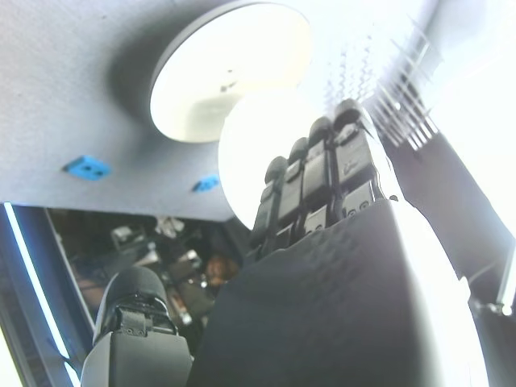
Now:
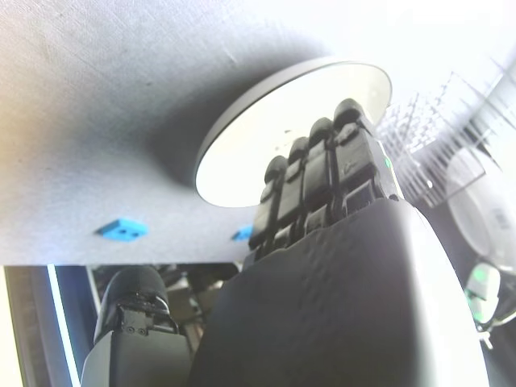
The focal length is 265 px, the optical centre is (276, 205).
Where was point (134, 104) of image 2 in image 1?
[92, 35]
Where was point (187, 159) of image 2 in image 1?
[142, 94]
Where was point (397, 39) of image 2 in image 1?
out of view
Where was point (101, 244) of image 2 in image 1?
[68, 183]
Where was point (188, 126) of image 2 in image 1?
[140, 60]
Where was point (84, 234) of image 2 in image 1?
[52, 170]
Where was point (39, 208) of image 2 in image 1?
[11, 137]
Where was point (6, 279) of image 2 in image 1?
out of view
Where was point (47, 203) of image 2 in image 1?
[17, 133]
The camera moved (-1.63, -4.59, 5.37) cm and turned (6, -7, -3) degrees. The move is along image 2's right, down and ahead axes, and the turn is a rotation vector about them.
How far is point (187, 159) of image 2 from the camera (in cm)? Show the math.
Match in image 1: (142, 94)
Lens distortion: small
Without the rotation = (142, 94) rotated by (-6, 7, 3) degrees = (189, 125)
Disparity in y = 125 - 159 = -34 px
Pixels from centre = 125 - 205 = -80 px
Depth = (focal length × move down - pixels from centre × move ahead) / disparity = (265 × (-4.59) - (-80) × 5.37) / (-34) = (-1216.35 - (-429.6)) / (-34) = -786.75 / (-34) = 23.1 cm
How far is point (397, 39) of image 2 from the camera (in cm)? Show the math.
Match in image 1: out of view, so can't triangulate
Depth by eye ≈ 21.6 cm
